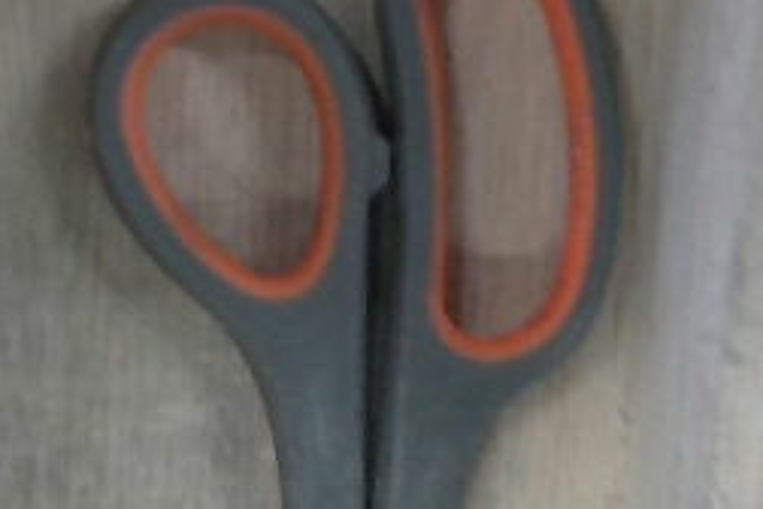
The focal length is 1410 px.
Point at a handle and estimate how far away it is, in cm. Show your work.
Position in the image: (449, 380)
Edges: (399, 248), (614, 249)
Span in the image = sqrt((614 - 399)**2 + (249 - 248)**2) = 215 px
Real span ~ 3.2 cm
Distance = focal length * real span / span in the image = 1410 * 3.2 / 215 = 21.0 cm
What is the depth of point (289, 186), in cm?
20.7
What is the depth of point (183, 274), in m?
0.199
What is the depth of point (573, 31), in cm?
20.6
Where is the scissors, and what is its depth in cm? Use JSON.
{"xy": [383, 380], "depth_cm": 20.4}
